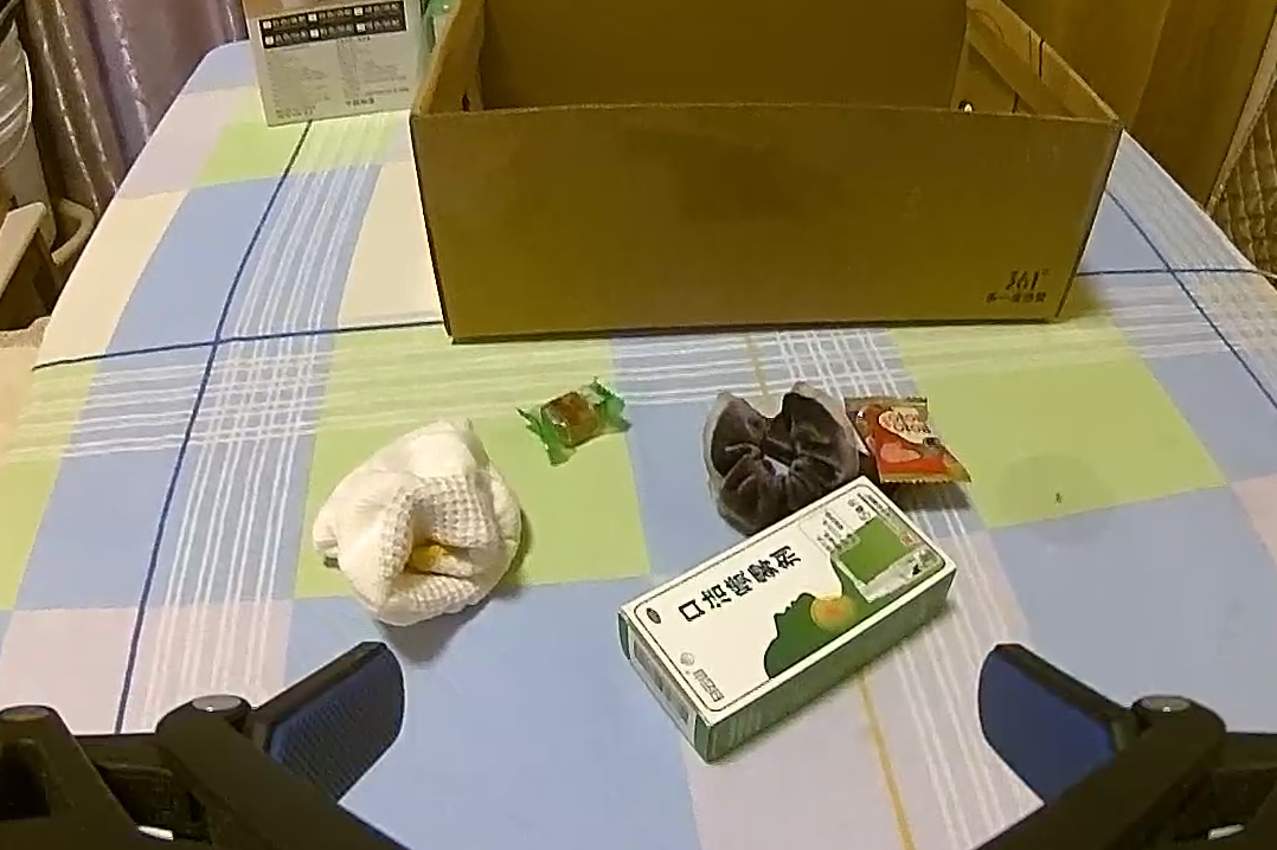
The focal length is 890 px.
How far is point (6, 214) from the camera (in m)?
1.114
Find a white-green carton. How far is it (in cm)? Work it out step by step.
Pixel: (778, 617)
Endpoints: (747, 540), (836, 683)
Size in pixels = sqrt((836 - 747)^2 + (683 - 540)^2) = 168 px
Real size: about 6.2 cm
Distance = focal length * real size / size in pixels = 890 * 6.2 / 168 = 32.8 cm
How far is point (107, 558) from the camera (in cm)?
33.7
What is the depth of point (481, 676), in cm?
31.5
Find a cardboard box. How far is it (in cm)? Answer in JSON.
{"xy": [641, 147], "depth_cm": 37.0}
